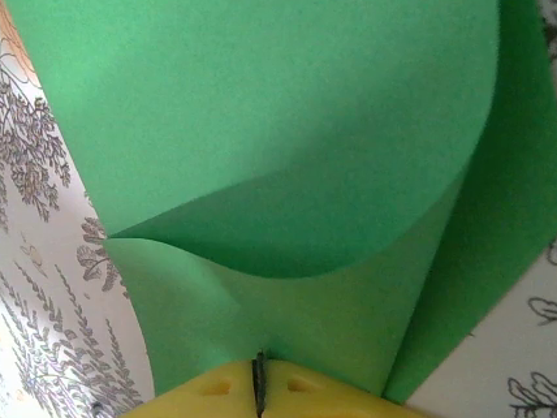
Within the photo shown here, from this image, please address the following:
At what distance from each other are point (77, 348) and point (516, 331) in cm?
15.2

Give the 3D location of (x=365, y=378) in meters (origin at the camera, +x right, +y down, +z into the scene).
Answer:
(0.013, 0.025, 0.077)

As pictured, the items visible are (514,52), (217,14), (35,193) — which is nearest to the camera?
(514,52)

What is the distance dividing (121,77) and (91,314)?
8.6 cm

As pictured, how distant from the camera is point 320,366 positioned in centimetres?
8.3

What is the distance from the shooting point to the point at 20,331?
221 mm

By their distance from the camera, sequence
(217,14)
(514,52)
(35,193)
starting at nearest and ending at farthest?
(514,52)
(217,14)
(35,193)

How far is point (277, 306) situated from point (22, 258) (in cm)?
13.2

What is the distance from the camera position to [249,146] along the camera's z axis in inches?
2.91

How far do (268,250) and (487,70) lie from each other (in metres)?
0.043

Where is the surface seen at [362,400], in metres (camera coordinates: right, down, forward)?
(0.012, 0.028, 0.075)

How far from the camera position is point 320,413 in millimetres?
73

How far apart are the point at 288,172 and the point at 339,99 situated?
0.014 meters

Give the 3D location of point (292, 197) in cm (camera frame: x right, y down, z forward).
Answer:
(0.2, -0.2, 7.2)

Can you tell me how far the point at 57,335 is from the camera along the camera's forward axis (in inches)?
7.18

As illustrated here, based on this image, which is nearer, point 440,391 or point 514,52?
point 514,52

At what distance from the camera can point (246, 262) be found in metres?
0.085

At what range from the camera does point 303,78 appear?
63 millimetres

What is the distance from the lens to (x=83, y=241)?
13.3 centimetres

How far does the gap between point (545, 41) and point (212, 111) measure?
46mm

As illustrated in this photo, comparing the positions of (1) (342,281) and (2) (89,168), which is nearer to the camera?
(1) (342,281)

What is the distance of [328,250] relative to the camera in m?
0.071

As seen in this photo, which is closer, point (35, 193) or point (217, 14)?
point (217, 14)
